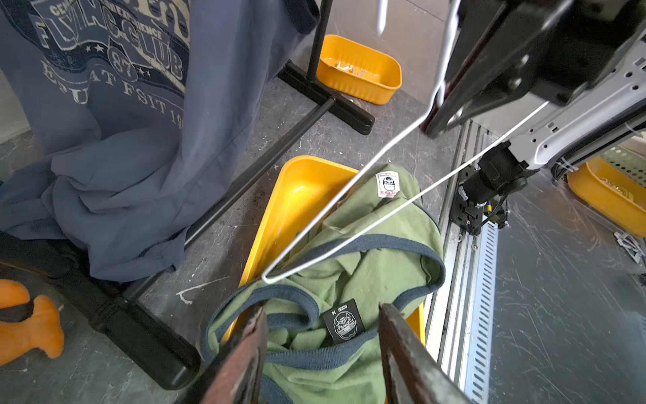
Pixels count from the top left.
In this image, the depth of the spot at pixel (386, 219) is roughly 28.4 centimeters.
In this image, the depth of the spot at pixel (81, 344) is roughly 26.6 centimeters.
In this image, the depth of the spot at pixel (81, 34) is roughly 22.4 centimeters.
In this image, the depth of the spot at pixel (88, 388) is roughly 25.1 centimeters.
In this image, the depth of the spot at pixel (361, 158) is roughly 53.8 centimeters.
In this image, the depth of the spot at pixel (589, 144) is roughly 61.9 centimeters.
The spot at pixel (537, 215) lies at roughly 58.7 centimeters from the camera.
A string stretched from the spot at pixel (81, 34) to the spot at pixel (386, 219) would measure 37.2 centimeters.
